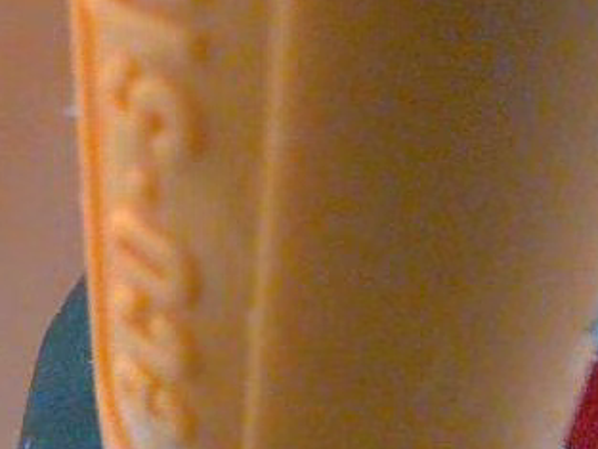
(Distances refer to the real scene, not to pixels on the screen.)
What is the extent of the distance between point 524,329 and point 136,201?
0.029 meters

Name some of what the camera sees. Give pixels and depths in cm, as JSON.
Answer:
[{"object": "orange broom handle", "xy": [367, 111], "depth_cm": 4.9}]

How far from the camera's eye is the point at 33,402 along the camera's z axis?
75 millimetres

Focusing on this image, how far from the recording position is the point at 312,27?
4.7 centimetres

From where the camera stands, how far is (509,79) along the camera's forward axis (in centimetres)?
4.8

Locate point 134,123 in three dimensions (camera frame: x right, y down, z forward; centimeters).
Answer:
(-1.2, -0.7, 5.5)

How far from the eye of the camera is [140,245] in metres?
0.060

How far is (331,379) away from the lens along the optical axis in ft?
0.190

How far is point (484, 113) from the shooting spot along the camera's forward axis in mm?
49

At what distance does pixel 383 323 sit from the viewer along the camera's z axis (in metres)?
0.055

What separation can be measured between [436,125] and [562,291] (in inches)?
0.65

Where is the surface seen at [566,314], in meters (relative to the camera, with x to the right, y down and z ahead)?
(0.018, 0.006, 0.059)

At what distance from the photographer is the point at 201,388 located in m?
0.062
